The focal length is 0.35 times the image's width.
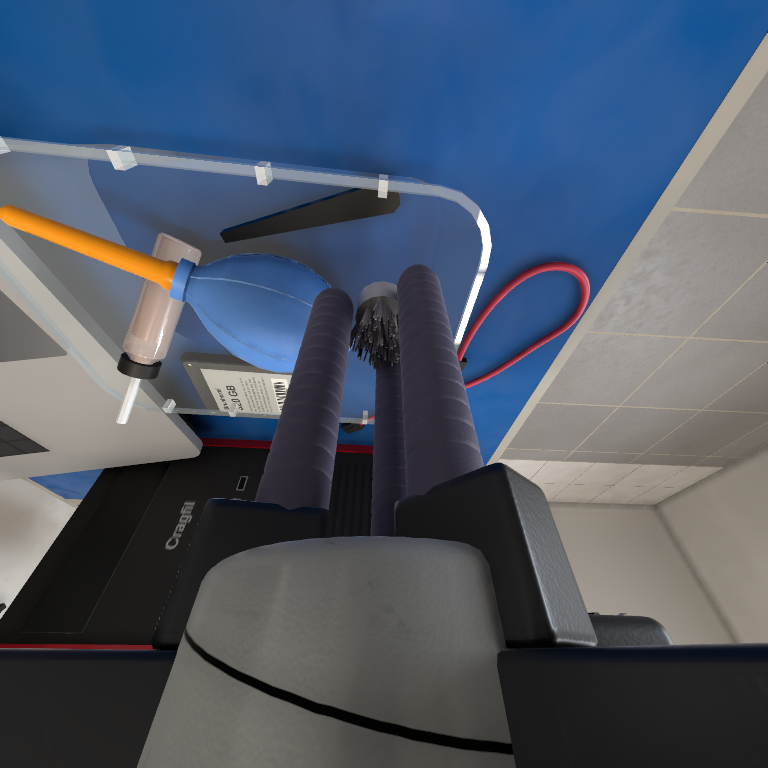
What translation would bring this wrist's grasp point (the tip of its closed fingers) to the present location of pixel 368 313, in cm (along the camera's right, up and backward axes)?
(-0.5, -0.7, 1.8)

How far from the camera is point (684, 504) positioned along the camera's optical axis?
203.1 cm

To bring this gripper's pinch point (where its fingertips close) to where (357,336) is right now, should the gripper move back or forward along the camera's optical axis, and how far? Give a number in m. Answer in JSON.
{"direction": "back", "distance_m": 0.021}

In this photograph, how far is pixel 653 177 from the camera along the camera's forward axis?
14.8cm

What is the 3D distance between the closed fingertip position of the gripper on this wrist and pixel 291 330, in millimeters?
46

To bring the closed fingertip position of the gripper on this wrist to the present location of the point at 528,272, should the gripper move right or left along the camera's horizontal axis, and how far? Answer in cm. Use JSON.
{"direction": "right", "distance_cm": 8.7}

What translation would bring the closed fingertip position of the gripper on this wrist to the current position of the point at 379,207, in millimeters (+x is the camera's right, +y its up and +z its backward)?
(-1, 53, -14)

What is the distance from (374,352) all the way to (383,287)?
0.096 feet

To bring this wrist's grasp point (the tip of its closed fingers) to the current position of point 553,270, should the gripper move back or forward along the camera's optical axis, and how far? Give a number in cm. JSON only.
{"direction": "forward", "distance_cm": 4.7}

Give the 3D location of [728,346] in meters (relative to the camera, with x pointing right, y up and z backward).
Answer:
(1.289, 0.140, -1.127)

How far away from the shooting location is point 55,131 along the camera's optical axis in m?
0.136

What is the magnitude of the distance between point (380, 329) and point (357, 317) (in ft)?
0.072

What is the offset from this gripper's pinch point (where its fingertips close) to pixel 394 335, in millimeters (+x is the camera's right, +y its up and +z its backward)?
(5, -16, 20)

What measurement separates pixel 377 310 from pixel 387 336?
25 millimetres

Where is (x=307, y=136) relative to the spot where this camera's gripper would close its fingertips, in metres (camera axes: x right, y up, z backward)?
(-0.034, 0.078, 0.000)

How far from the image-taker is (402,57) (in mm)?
119

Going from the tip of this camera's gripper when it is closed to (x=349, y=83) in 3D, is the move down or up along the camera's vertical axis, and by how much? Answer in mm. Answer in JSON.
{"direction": "up", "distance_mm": 90}

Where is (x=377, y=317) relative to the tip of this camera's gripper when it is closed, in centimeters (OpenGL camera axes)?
(-0.2, -0.8, 1.8)

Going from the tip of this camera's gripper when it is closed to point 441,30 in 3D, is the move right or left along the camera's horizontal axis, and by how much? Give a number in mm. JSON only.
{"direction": "right", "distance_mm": 23}

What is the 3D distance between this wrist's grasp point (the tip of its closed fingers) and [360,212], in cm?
5.5
